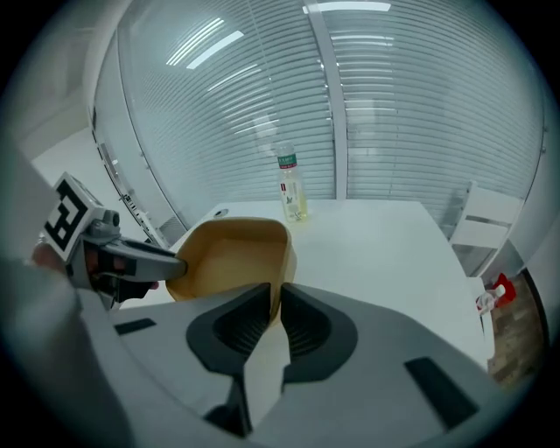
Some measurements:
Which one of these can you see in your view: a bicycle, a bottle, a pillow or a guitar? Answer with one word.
Bottle

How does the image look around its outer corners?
Dark and vignetted

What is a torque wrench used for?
It is used to tighten a bolt or nut to a specific torque.

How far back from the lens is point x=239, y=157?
about 0.42 metres

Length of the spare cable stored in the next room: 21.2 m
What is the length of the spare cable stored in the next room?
21.2 m

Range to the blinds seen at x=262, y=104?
about 0.29 metres

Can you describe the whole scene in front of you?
A white table stands in front of large windows with horizontal blinds, with a bottle with a green and red label standing on it. A tan, open container is held up at the left beside a gripper that carries a black and white marker. A white chair is off to the right, and dark gripper fingertips are in the foreground.

